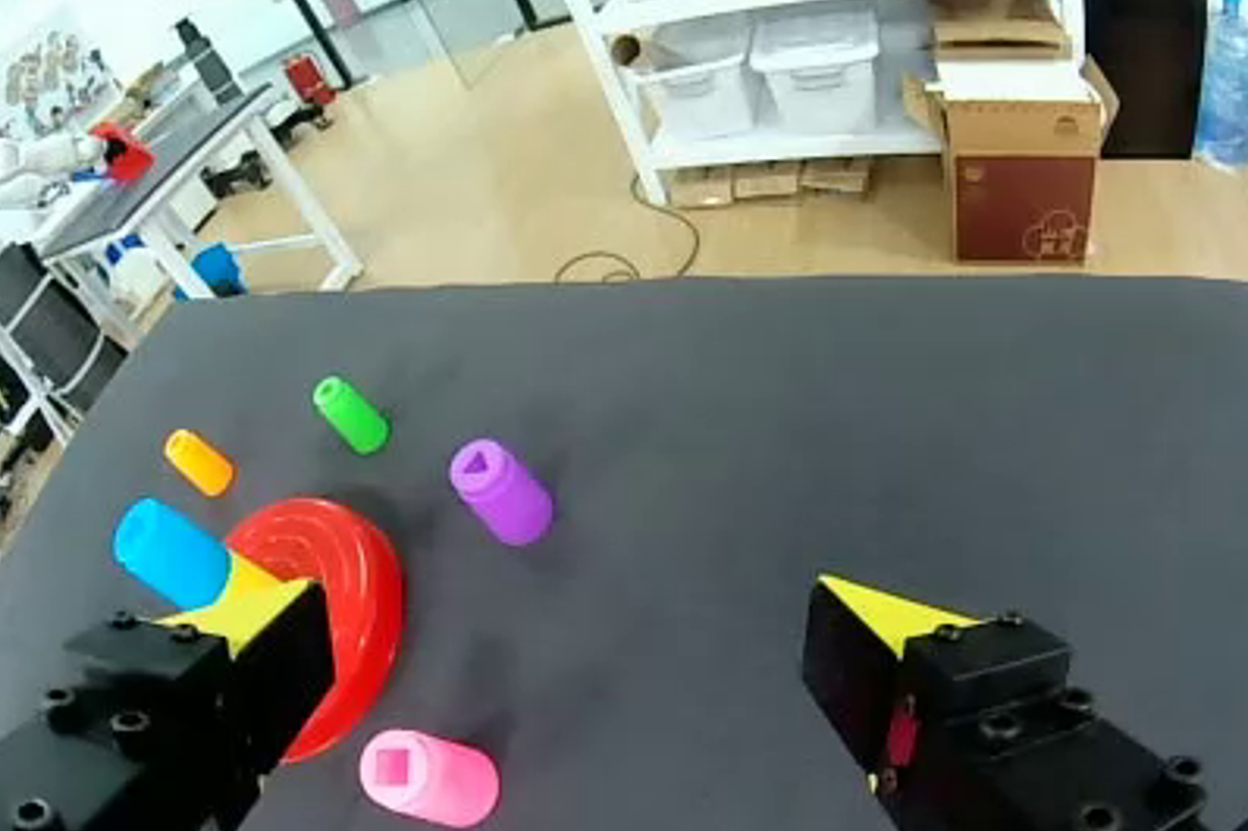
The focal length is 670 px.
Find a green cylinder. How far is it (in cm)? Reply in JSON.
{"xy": [359, 424], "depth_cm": 41.6}
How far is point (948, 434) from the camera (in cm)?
28.8
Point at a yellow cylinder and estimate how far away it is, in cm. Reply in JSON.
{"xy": [192, 456], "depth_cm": 45.3}
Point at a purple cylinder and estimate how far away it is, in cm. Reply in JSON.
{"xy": [490, 475], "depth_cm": 31.4}
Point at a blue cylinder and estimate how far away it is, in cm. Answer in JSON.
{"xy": [164, 550], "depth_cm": 27.5}
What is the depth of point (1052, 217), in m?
1.085
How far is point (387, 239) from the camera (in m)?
2.327
